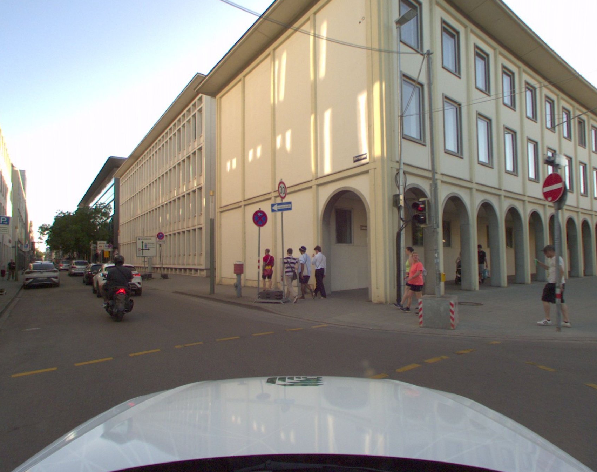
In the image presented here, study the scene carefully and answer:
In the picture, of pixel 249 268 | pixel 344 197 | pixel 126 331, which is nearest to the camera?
pixel 126 331

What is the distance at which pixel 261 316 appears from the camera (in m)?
9.00

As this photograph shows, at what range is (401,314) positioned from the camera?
8.70m

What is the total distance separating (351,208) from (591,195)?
19.3m

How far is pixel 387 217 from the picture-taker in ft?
34.2

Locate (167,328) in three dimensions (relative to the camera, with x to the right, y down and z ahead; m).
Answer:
(-2.93, 2.02, 7.41)

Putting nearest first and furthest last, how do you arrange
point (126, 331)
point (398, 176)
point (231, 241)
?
point (126, 331) < point (398, 176) < point (231, 241)

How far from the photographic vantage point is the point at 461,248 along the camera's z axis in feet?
45.8

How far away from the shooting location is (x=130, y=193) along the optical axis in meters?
48.5

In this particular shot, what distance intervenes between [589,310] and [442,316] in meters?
4.63

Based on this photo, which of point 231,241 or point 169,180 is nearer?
point 231,241

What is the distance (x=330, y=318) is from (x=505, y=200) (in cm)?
1191

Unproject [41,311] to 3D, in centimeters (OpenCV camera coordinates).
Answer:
(-853, 247, 1096)

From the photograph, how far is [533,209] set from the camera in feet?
57.9

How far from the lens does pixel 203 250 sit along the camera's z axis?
86.6ft

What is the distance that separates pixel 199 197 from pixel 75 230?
48.1 meters

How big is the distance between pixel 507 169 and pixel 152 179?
3769 cm

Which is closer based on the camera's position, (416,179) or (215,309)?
(215,309)

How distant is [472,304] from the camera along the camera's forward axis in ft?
31.5

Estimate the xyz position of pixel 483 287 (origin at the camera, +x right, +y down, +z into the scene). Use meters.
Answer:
(7.70, 2.13, 14.33)

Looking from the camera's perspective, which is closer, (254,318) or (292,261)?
(254,318)

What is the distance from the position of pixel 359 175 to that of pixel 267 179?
5715 millimetres

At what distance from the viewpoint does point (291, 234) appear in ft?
46.7
